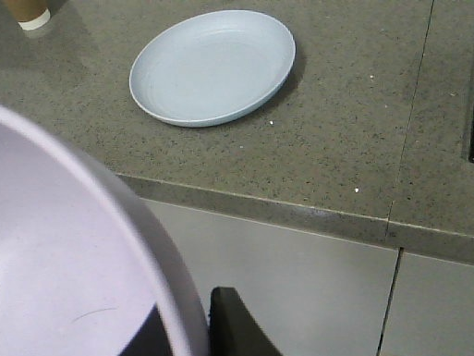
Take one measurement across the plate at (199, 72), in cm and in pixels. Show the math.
Actual span ≈ 22.3 cm
Endpoints: (132, 95), (294, 41)
Span in the image = √((294 − 132)² + (95 − 41)²) = 171 px
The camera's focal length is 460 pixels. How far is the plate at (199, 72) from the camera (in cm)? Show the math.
Distance from the camera = focal length × actual span ÷ span in the image = 460 × 22.3 ÷ 171 = 60.0 cm
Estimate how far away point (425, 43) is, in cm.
57.7
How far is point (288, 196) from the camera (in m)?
0.489
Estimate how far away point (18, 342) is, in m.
0.147
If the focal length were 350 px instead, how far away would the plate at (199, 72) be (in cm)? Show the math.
Distance from the camera = focal length × actual span ÷ span in the image = 350 × 22.3 ÷ 171 = 45.6 cm
